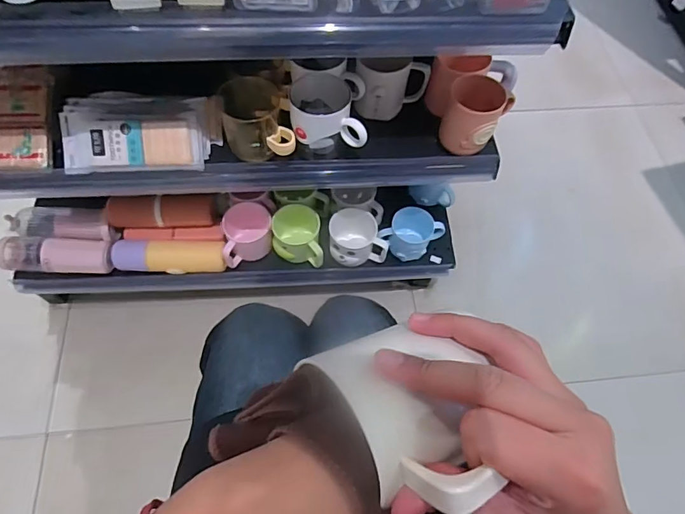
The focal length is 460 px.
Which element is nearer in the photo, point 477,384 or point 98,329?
point 477,384

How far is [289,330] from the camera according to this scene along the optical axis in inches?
20.54

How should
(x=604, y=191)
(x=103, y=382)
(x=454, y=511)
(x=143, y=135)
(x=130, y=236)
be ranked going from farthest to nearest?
(x=604, y=191) > (x=103, y=382) > (x=130, y=236) > (x=143, y=135) > (x=454, y=511)

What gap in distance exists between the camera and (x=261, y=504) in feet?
0.652

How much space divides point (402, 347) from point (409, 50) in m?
0.640

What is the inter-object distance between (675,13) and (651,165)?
61.0cm

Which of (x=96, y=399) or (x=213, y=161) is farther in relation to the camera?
(x=96, y=399)

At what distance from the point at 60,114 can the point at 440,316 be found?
67.8 centimetres

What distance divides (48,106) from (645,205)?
145.6 centimetres

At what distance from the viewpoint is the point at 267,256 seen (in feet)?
3.089

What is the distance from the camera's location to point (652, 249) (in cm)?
131.3

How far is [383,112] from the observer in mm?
742

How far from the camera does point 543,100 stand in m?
1.491

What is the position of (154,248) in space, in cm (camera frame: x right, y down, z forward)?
(-36.2, -1.7, 87.8)

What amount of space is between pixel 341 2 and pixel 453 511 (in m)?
0.485

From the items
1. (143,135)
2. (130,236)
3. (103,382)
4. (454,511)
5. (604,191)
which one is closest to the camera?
(454,511)

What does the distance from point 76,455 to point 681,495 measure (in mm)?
1486

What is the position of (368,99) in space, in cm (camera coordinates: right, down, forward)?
(4.0, -24.4, 71.2)

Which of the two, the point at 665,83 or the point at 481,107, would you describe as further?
the point at 665,83

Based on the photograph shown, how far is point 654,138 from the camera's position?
135.0 centimetres

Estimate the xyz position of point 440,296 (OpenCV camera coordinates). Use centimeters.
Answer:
(23.8, 9.7, 112.0)

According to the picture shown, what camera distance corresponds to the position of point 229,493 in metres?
0.200

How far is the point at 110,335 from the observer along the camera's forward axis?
1.032m
